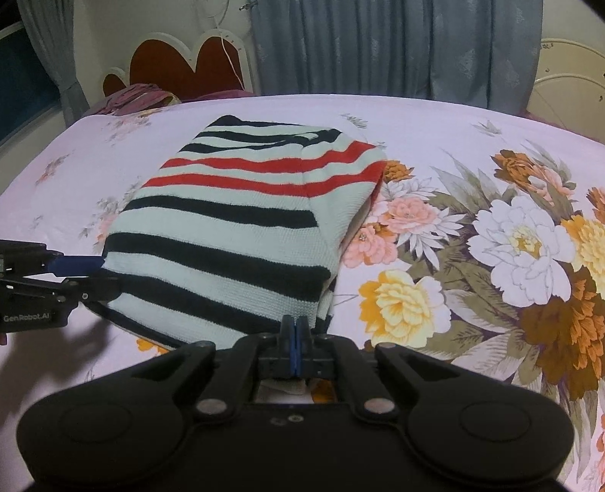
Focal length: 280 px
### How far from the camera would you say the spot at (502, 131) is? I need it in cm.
around 35.9 cm

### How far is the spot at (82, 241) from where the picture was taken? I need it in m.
around 0.252 m

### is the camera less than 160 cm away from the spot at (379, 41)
yep

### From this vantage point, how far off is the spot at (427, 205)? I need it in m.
around 0.254 m

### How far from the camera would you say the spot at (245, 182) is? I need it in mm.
around 249 mm

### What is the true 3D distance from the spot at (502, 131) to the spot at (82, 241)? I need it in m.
around 0.625 m

